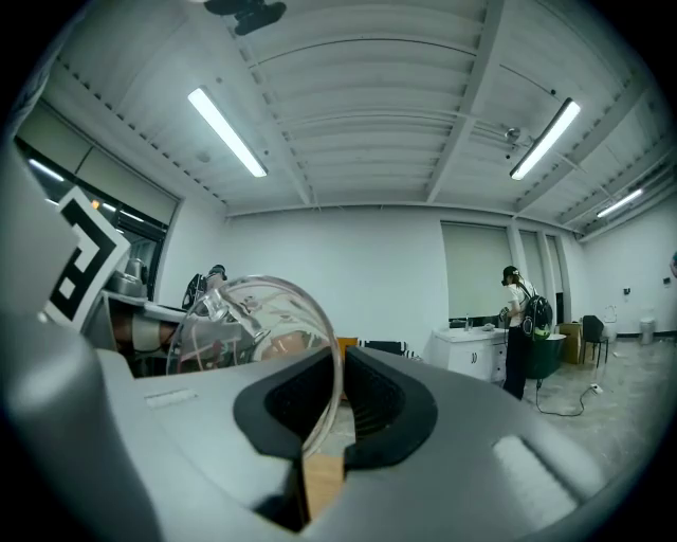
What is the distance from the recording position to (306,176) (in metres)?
2.10

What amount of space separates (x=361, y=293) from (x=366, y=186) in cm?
159.8

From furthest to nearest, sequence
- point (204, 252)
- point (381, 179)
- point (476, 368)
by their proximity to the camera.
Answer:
1. point (204, 252)
2. point (381, 179)
3. point (476, 368)

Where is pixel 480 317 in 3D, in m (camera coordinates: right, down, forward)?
(2.174, 0.750, 1.952)

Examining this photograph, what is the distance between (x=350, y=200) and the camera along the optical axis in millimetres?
2367

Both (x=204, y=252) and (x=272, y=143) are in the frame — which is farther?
(x=204, y=252)

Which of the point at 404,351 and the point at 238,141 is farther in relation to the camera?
the point at 404,351

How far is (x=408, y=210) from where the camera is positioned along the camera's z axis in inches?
94.48

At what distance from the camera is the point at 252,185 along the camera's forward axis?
2.29 m

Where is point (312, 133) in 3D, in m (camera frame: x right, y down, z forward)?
(-0.302, -1.473, 1.435)

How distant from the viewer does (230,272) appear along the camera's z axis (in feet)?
8.64

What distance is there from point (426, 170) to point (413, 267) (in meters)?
1.35

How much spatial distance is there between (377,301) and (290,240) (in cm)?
168.2

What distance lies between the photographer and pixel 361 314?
2.14 meters

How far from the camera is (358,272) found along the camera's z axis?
2292 mm

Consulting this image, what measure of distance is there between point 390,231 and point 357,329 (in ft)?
5.03

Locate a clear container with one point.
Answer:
(258, 319)

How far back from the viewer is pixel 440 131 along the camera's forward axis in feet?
3.98
